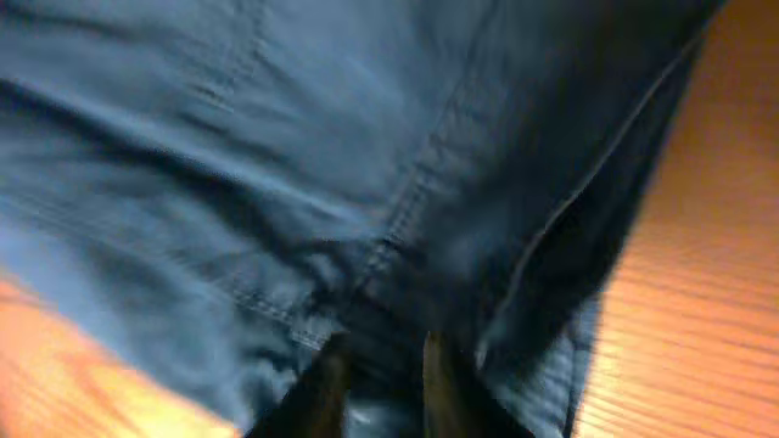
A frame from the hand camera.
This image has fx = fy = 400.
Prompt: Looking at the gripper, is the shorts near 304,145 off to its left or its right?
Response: left

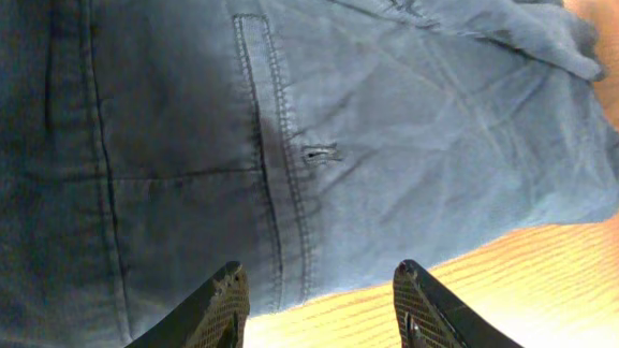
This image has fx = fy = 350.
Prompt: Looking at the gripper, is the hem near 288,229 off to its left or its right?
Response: left

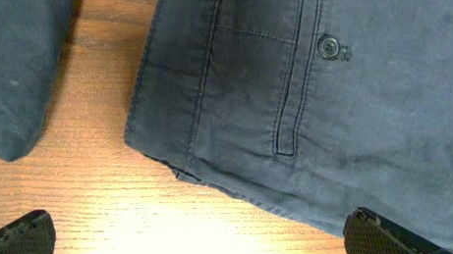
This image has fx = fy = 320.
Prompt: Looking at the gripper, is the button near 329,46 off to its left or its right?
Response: right

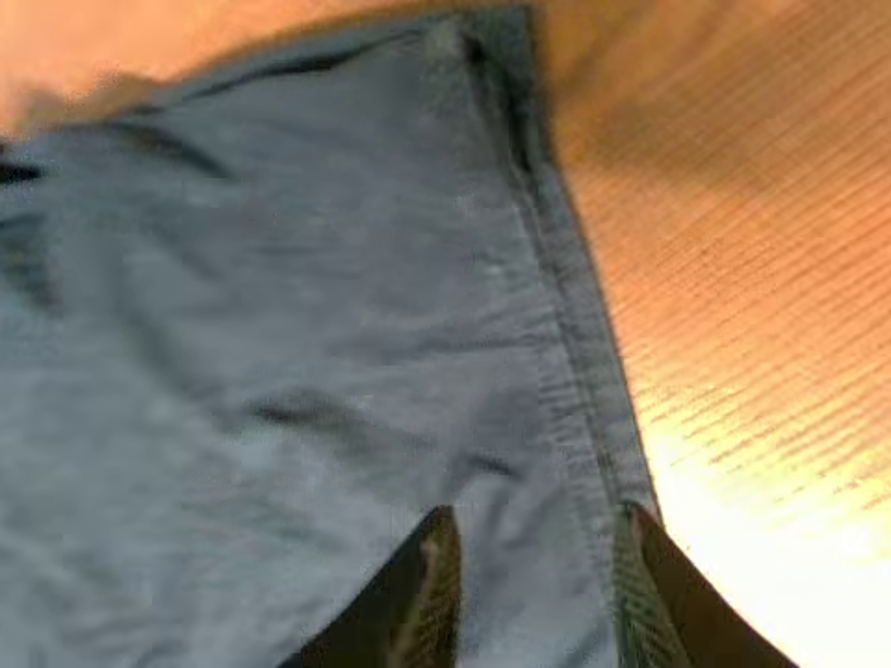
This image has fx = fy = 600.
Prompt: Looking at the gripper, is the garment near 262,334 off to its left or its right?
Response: left

